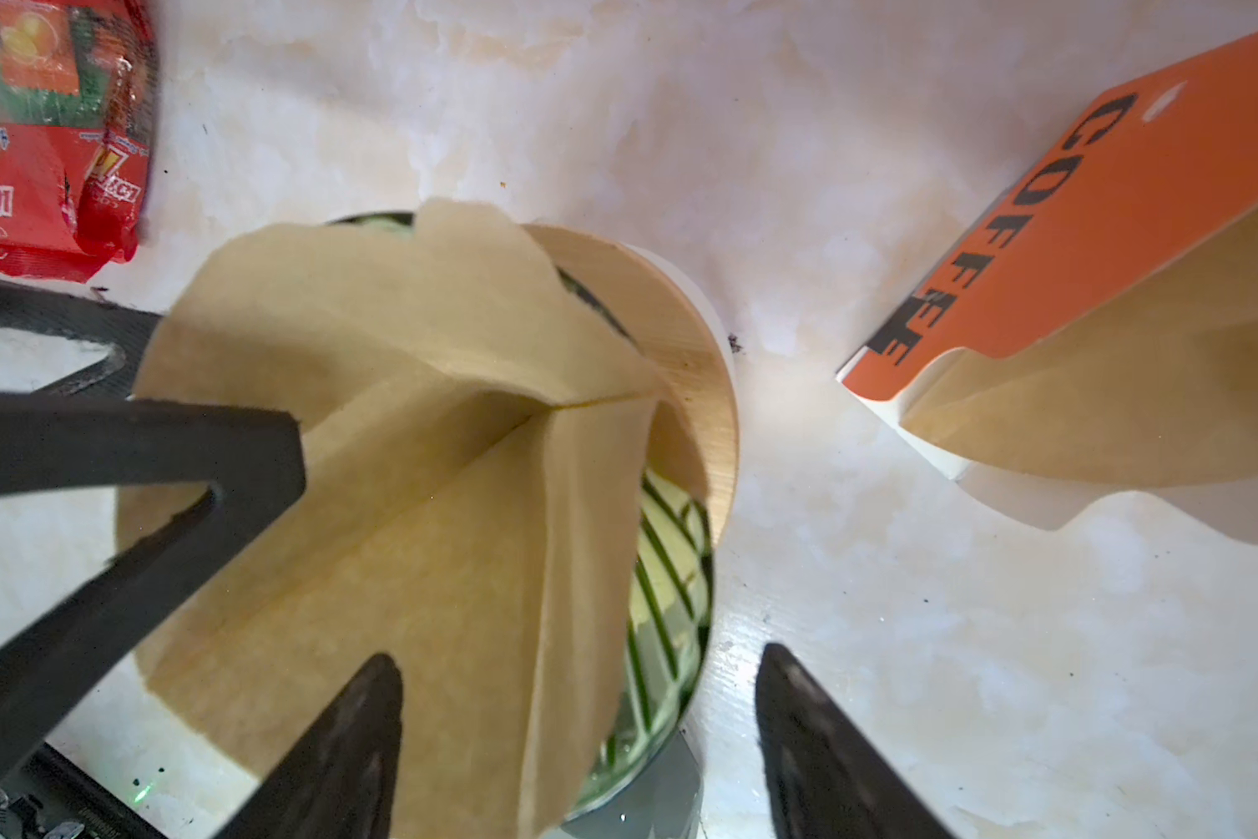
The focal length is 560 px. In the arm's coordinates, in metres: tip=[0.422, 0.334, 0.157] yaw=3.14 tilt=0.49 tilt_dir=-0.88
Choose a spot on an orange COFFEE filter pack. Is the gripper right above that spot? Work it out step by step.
Orange COFFEE filter pack: at (1141, 212)
Spot straight below the gripper: (681, 458)
Error right in the image ≈ 0.101 m
Error up in the image ≈ 0.076 m
Image right, in the arm's axes = (cos(yaw), sin(yaw)) = (cos(3.14), sin(3.14)) = (-1.000, 0.002)
Image up, in the arm's axes = (-sin(yaw), cos(yaw)) = (-0.002, -1.000)
Move = error right × image right + error up × image up = 0.101 × (-1.000, 0.002) + 0.076 × (-0.002, -1.000) = (-0.101, -0.076) m
Target = tip + move = (0.422, 0.334) + (-0.101, -0.076) = (0.321, 0.258) m
Length of the move = √((-0.101)² + (-0.076)²) = 0.126 m
Lined up (within 0.02 m)? 0.126 ≥ 0.02, so no
